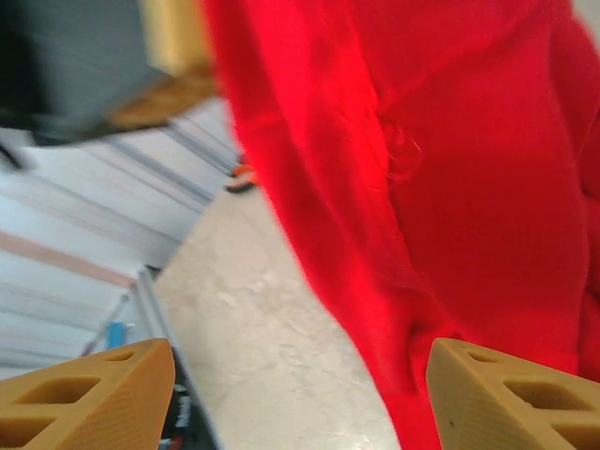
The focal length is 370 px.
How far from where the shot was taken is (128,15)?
8.1 centimetres

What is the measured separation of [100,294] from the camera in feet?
2.313

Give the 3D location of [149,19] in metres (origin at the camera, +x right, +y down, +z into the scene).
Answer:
(-0.032, -0.044, 0.079)

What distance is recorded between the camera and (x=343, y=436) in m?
0.348

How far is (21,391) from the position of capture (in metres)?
0.066

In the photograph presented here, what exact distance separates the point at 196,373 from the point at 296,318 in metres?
0.181

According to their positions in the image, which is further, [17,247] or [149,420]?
[17,247]

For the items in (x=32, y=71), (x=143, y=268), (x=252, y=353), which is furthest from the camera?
(x=143, y=268)

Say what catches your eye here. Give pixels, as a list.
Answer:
- t-shirt (451, 169)

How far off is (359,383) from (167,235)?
0.500 meters

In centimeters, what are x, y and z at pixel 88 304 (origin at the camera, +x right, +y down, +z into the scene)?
(-40.0, 15.6, 70.0)

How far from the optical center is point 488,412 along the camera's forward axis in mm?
66

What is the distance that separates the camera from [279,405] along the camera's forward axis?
40.5 cm

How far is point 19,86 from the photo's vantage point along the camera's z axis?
0.097 metres

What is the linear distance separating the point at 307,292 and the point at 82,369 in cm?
38.1

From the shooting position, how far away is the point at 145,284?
2.275 ft

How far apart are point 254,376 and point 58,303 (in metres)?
0.446

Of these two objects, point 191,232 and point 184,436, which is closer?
point 184,436
